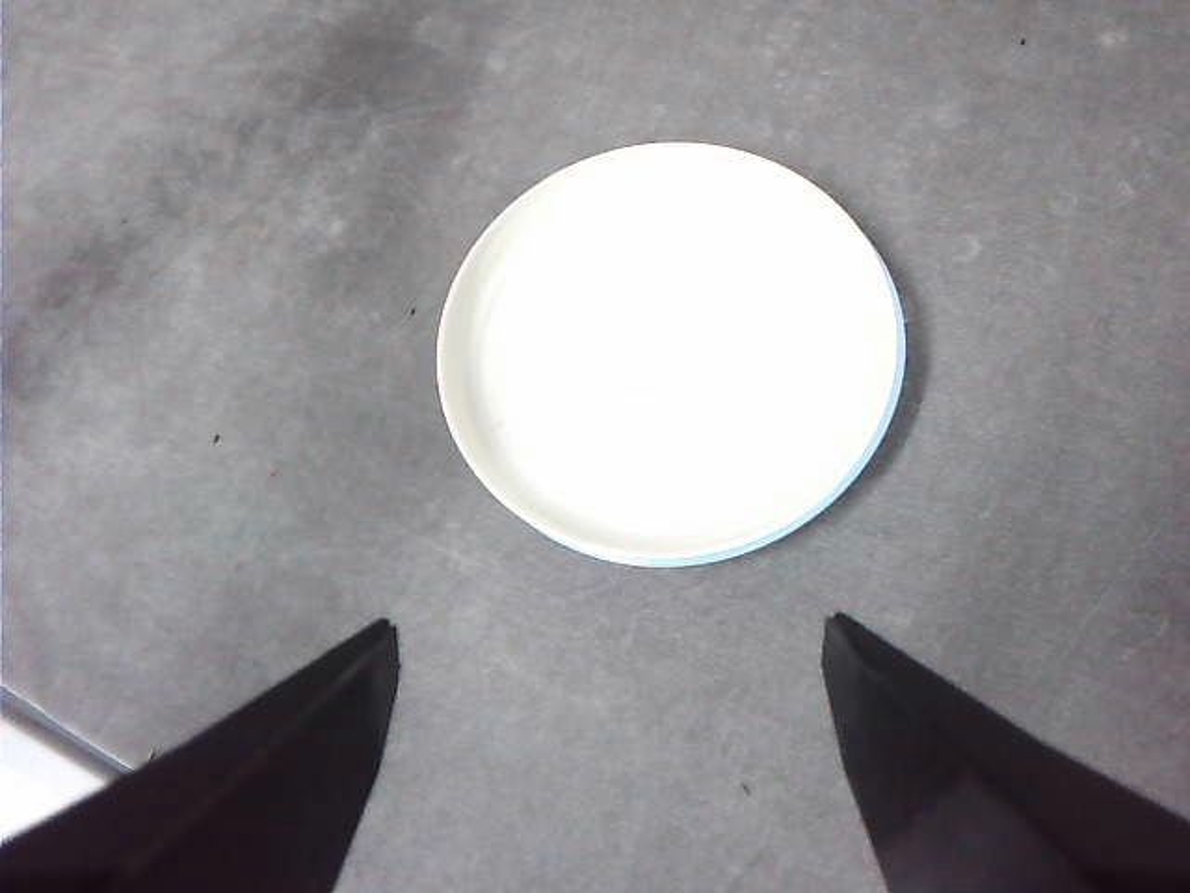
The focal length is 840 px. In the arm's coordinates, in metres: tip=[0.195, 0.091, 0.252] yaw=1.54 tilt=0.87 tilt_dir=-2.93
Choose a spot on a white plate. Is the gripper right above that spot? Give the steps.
White plate: pixel (670, 343)
Where the gripper would land: (767, 782)
Offset right in the picture ≈ -0.029 m
Offset up in the picture ≈ 0.192 m
Picture right, in the arm's axes = (cos(yaw), sin(yaw)) = (cos(1.54), sin(1.54)) = (0.031, 1.000)
Picture up, in the arm's axes = (-sin(yaw), cos(yaw)) = (-1.000, 0.031)
Move = offset right × picture right + offset up × picture up = -0.029 × (0.031, 1.000) + 0.192 × (-1.000, 0.031) = (-0.193, -0.023) m
Goal = tip + move = (0.195, 0.091) + (-0.193, -0.023) = (0.002, 0.068) m
Length of the move = √((-0.193)² + (-0.023)²) = 0.194 m
Lined up (within 0.02 m)? 0.194 ≥ 0.02, so no
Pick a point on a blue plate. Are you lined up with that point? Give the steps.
Blue plate: pixel (889, 393)
Where the gripper would land: (767, 782)
Offset right in the picture ≈ 0.064 m
Offset up in the picture ≈ 0.146 m
Picture right, in the arm's axes = (cos(yaw), sin(yaw)) = (cos(1.54), sin(1.54)) = (0.031, 1.000)
Picture up, in the arm's axes = (-sin(yaw), cos(yaw)) = (-1.000, 0.031)
Move = offset right × picture right + offset up × picture up = 0.064 × (0.031, 1.000) + 0.146 × (-1.000, 0.031) = (-0.144, 0.069) m
Goal = tip + move = (0.195, 0.091) + (-0.144, 0.069) = (0.051, 0.160) m
Length of the move = √((-0.144)² + 0.069²) = 0.160 m
Lined up (within 0.02 m)? 0.160 ≥ 0.02, so no
